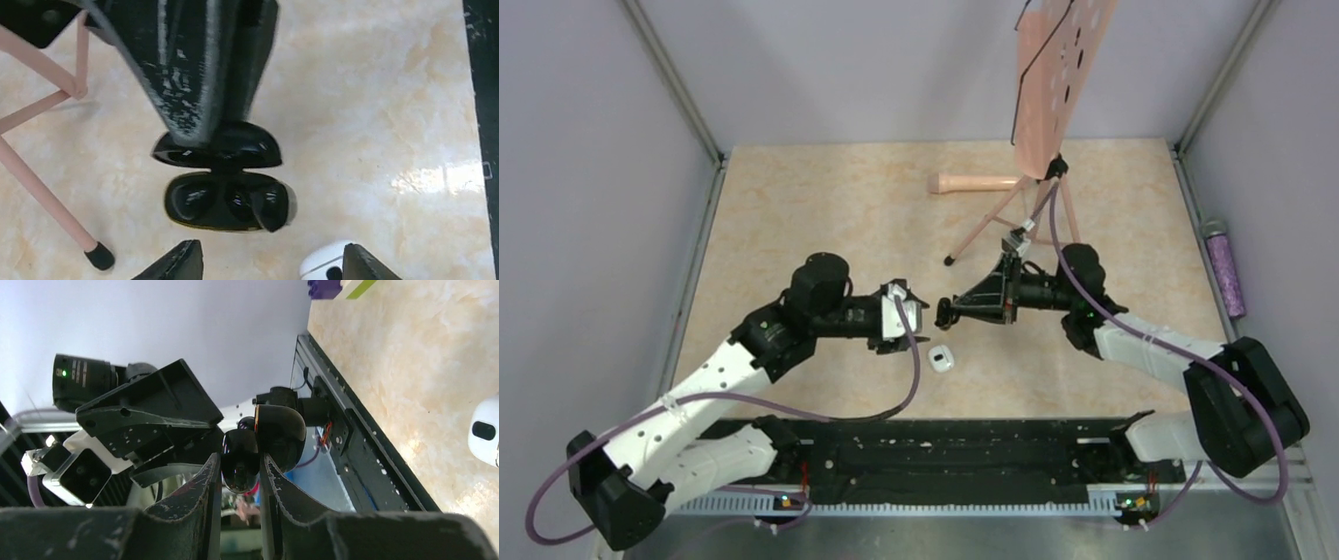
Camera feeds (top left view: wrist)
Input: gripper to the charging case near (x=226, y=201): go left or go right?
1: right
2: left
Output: 2
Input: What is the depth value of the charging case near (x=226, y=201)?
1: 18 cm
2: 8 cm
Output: 1
